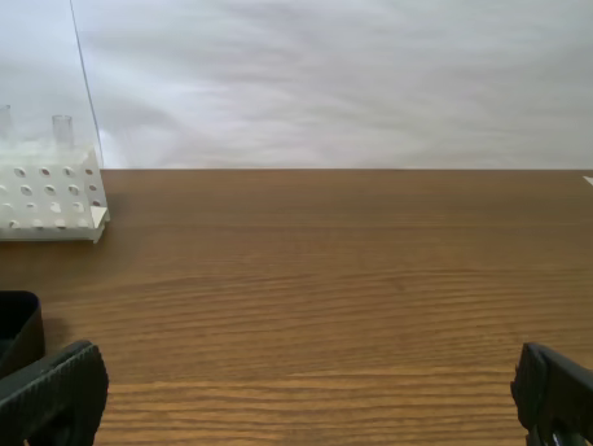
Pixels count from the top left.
Question: is the rack seen at [3, 195] more right than the gripper fingers
Answer: nope

Question: How far ahead along the tool axis is the rack seen at [3, 195] from the TCP? No need to be exact.
Answer: 0.28 m

